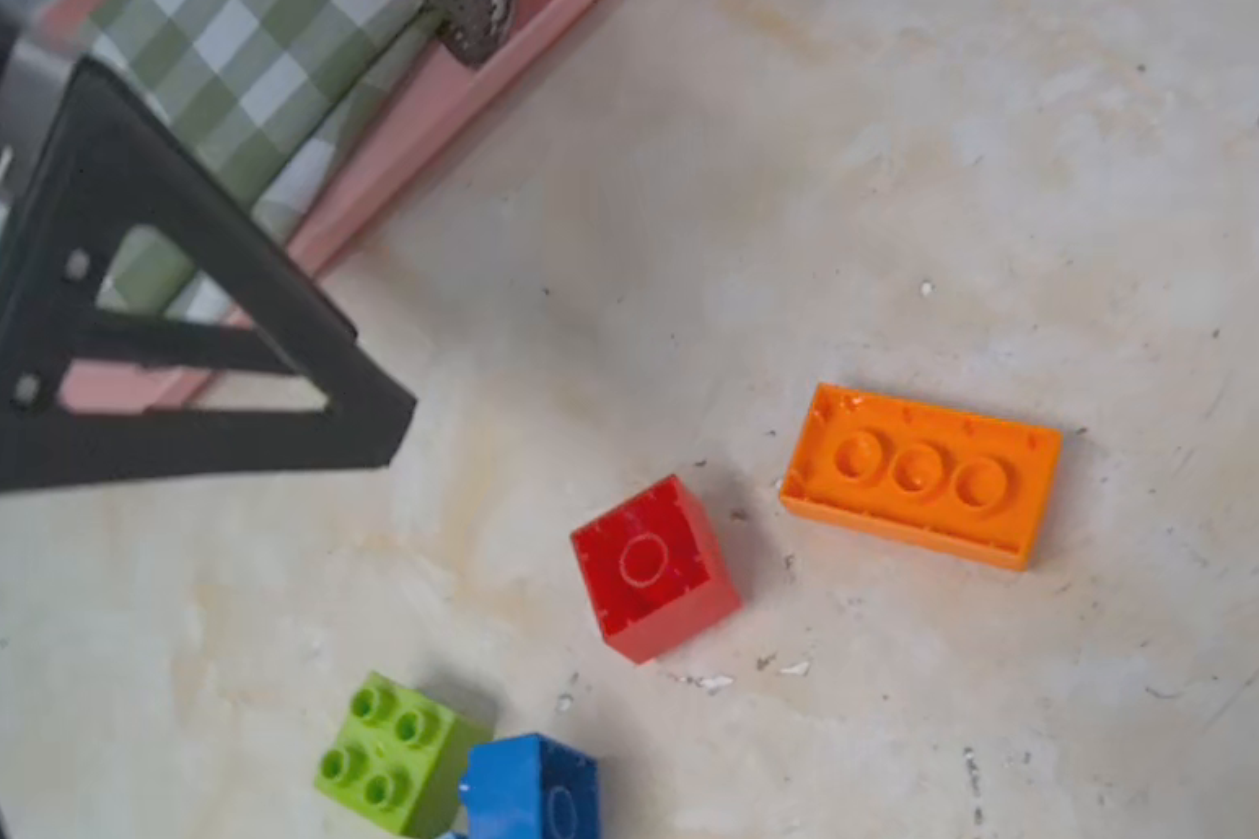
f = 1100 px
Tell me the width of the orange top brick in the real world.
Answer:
0.034 m
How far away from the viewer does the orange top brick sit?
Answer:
0.270 m
